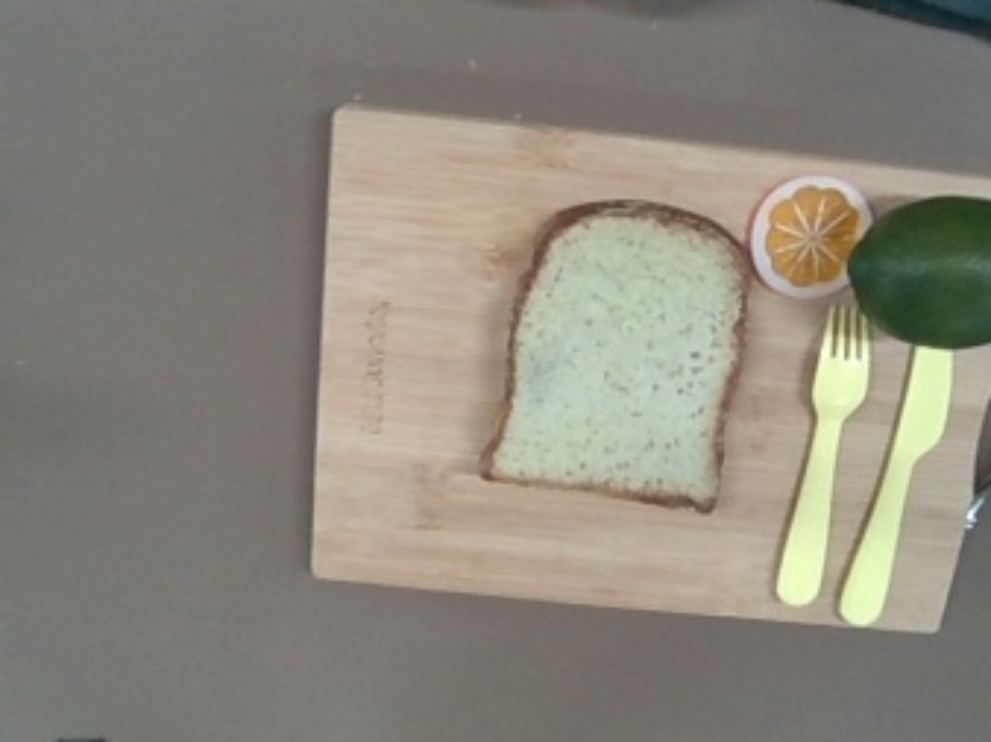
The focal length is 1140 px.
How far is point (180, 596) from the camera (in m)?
0.597
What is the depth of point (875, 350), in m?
0.538
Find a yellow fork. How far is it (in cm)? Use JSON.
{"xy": [840, 379], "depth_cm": 53.4}
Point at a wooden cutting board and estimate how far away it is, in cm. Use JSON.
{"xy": [444, 203], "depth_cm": 51.7}
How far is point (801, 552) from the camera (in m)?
0.569
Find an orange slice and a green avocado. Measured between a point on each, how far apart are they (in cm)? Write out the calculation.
Orange slice: pixel (813, 218), depth ~ 51.5 cm
Green avocado: pixel (951, 271), depth ~ 46.8 cm
Difference across the image ~ 5.3 cm
Depth difference = 51.5 - 46.8 = 4.7 cm
Straight-line distance = sqrt(difference across the image**2 + depth difference**2) = sqrt(5.3**2 + 4.7**2) = 7.1 cm
